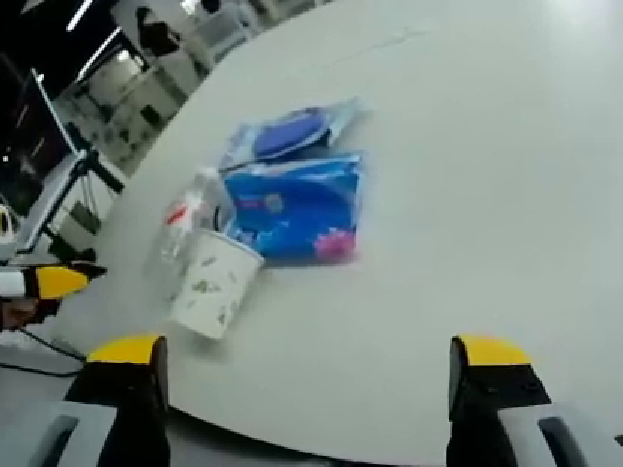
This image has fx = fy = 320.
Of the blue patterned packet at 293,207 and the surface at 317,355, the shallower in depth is the surface at 317,355.
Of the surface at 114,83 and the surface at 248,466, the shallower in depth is the surface at 248,466.
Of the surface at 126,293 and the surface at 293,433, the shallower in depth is the surface at 293,433.
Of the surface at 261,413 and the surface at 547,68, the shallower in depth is the surface at 261,413.
